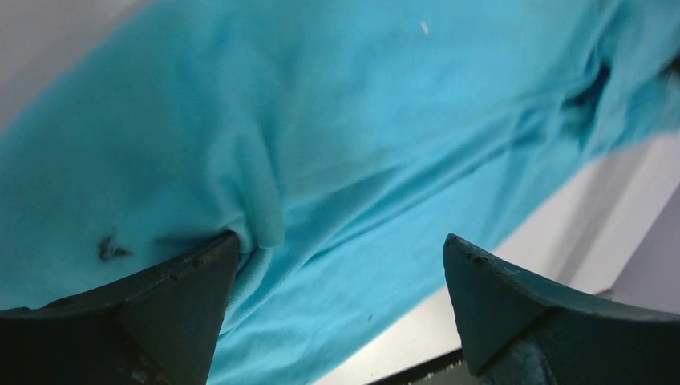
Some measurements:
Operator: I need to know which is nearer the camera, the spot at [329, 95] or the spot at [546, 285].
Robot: spot at [546, 285]
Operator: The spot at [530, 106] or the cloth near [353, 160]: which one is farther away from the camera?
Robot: spot at [530, 106]
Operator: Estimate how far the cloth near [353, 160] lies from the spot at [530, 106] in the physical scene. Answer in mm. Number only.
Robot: 138
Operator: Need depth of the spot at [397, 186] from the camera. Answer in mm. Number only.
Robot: 191
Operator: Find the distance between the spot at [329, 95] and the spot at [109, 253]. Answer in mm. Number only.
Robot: 104
